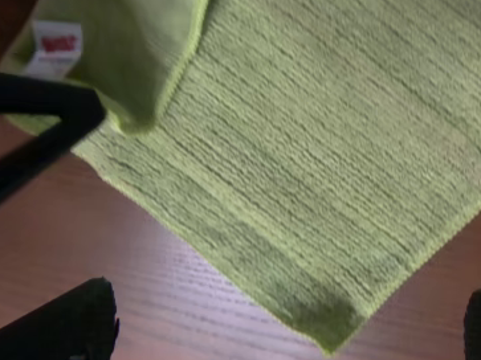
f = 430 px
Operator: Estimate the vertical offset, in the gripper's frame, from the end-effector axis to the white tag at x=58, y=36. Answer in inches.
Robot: 1.6 up
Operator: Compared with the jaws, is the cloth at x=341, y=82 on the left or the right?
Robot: right
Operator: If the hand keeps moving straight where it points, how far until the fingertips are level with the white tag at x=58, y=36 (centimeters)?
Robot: 13.7
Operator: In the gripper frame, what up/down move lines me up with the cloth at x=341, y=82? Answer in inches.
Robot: 0.8 up
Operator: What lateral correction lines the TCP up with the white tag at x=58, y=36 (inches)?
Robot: 4.4 to the left
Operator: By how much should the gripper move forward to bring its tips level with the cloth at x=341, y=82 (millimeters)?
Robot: 127
